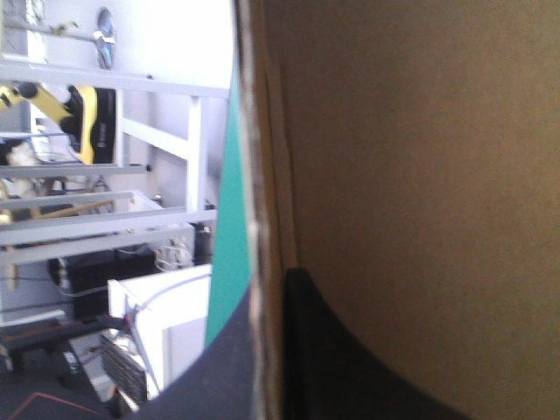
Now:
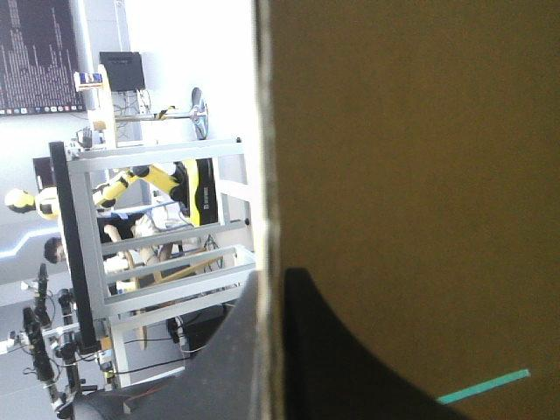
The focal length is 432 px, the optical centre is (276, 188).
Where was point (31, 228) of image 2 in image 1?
out of view
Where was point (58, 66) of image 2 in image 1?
out of view
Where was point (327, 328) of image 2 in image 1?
on the gripper
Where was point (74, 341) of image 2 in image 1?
out of view
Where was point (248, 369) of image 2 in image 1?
on the gripper
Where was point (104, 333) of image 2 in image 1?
out of view
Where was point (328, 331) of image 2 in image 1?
on the gripper
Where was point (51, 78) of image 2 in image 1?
out of view
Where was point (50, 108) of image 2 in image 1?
out of view
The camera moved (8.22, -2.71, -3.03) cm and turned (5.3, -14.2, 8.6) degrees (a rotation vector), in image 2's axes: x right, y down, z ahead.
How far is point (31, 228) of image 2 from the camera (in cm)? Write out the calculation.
In image 1: out of view, so can't triangulate
Depth by eye ≈ 428.5 cm
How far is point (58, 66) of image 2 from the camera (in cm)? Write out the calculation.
In image 1: out of view, so can't triangulate
Depth by eye ≈ 451.7 cm
